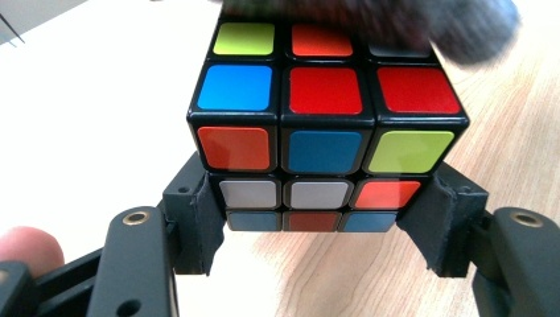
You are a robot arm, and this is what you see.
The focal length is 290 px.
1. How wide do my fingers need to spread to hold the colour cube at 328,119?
6.2 cm
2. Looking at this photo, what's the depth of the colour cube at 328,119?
6.3 cm
